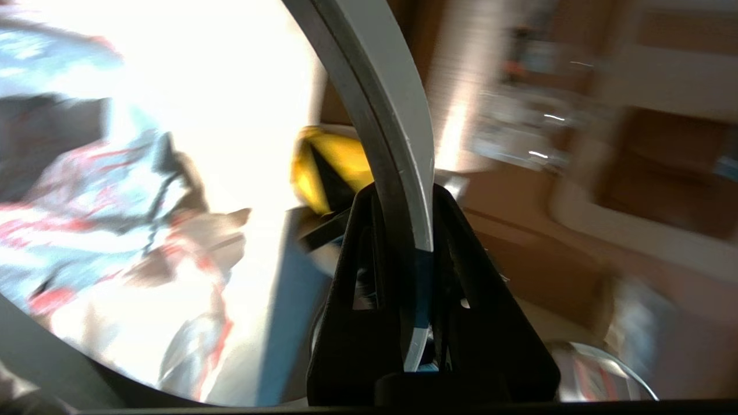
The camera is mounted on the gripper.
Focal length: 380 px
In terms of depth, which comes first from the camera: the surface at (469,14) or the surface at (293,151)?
the surface at (469,14)
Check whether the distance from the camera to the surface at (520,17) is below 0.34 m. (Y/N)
N
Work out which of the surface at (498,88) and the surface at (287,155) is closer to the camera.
the surface at (498,88)
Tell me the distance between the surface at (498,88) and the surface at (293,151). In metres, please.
about 0.503 m
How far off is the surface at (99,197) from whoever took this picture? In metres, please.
about 0.396 m
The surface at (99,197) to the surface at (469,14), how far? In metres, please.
about 0.695 m
